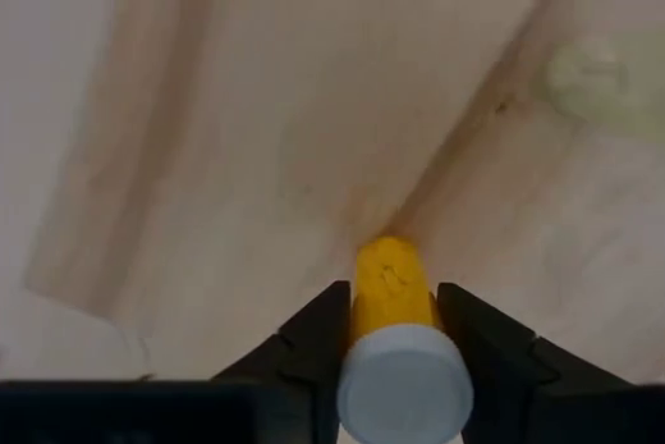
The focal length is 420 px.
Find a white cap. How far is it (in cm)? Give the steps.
Pixel: (406, 388)
Opposite edges: (339, 389), (472, 389)
Apparent size = 472 - 339 = 133 px
Actual size ≈ 2.4 cm
Depth = focal length × actual size / apparent size = 420 × 2.4 / 133 = 7.6 cm
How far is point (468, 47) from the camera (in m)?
0.118
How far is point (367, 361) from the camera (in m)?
0.074
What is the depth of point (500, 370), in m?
0.068
